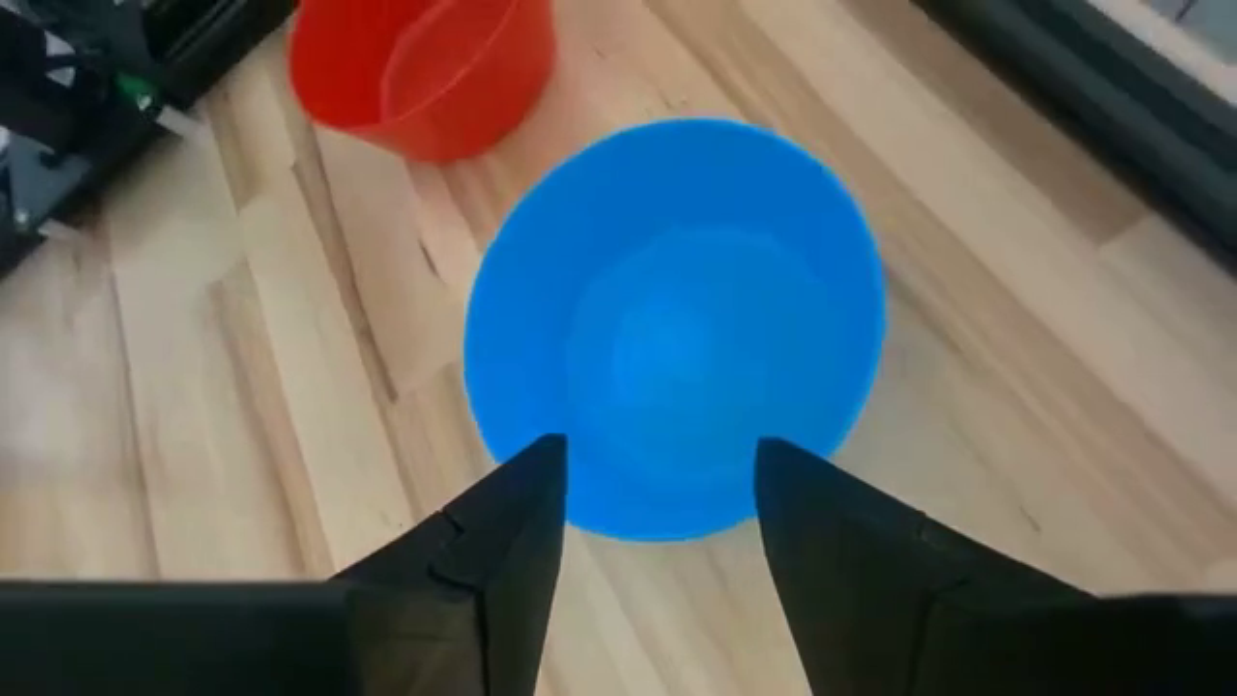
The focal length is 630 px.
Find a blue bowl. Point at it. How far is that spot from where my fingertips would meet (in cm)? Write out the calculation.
Where the fingertips would meet: pixel (673, 458), depth ≈ 10.9 cm
Blue bowl: pixel (677, 308), depth ≈ 20.7 cm
Ahead = object depth − fingertip depth = 20.7 − 10.9 = 9.8 cm
Right of the fingertips ≈ 1.1 cm
Down from the fingertips ≈ -3.3 cm
Total distance = √(ahead² + right² + down²) = √(9.8² + 1.1² + (-3.3)²) = 10.4 cm
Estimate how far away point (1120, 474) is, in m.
0.151
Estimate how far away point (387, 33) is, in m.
0.287
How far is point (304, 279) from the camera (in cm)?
28.3
